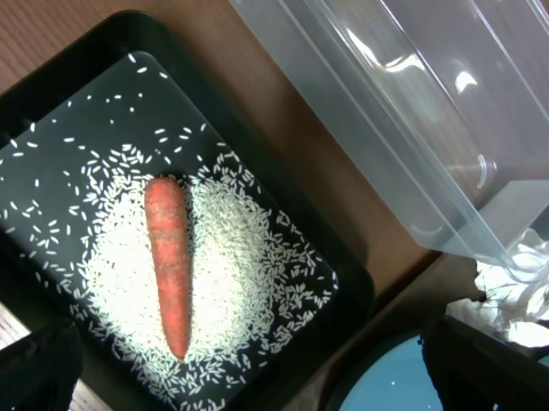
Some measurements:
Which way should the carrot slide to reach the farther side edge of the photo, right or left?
right
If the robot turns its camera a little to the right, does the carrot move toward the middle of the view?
no
